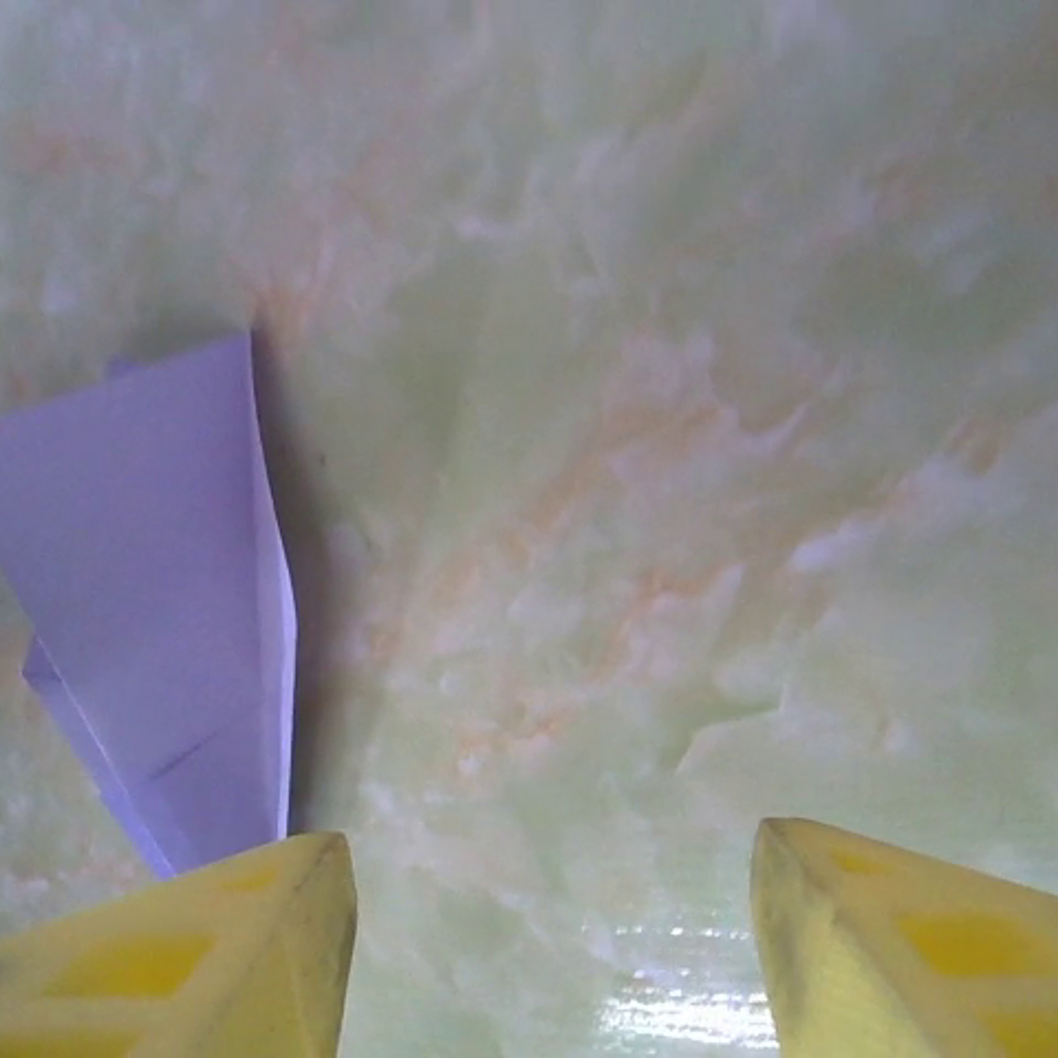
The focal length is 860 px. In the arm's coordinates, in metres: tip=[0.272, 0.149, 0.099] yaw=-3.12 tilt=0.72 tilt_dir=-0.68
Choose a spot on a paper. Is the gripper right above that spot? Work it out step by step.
Paper: pixel (120, 501)
Spot straight below the gripper: (803, 714)
Error right in the picture ≈ -0.161 m
Error up in the picture ≈ 0.046 m
Picture right, in the arm's axes = (cos(yaw), sin(yaw)) = (cos(-3.12), sin(-3.12)) = (-1.000, -0.022)
Picture up, in the arm's axes = (-sin(yaw), cos(yaw)) = (0.022, -1.000)
Move = error right × picture right + error up × picture up = -0.161 × (-1.000, -0.022) + 0.046 × (0.022, -1.000) = (0.162, -0.042) m
Goal = tip + move = (0.272, 0.149) + (0.162, -0.042) = (0.434, 0.107) m
Distance to move = √(0.162² + (-0.042)²) = 0.167 m
Lined up (within 0.02 m)? 0.167 ≥ 0.02, so no
